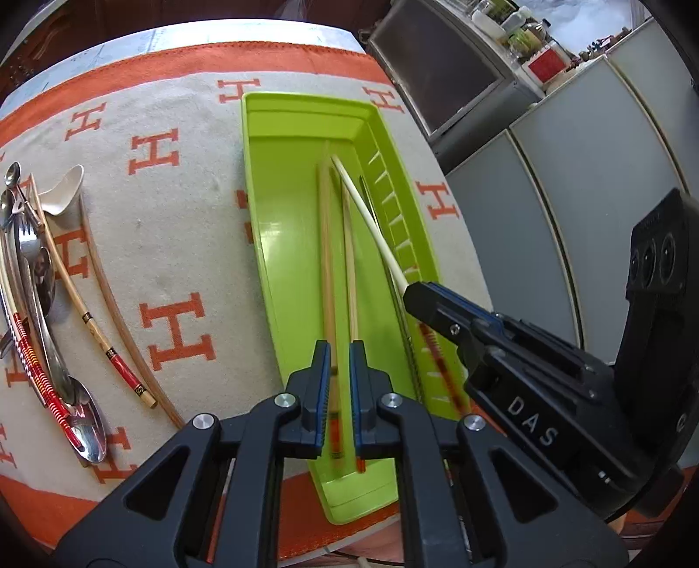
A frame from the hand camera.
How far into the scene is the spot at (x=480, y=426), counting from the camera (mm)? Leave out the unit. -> 62
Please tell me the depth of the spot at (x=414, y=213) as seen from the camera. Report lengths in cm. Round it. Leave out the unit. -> 19
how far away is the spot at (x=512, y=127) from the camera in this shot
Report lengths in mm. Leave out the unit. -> 446
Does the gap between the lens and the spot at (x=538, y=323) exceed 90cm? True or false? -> false
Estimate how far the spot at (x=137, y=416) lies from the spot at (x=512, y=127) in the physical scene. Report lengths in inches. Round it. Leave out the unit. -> 29
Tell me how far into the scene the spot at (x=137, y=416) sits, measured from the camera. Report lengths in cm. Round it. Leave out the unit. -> 12
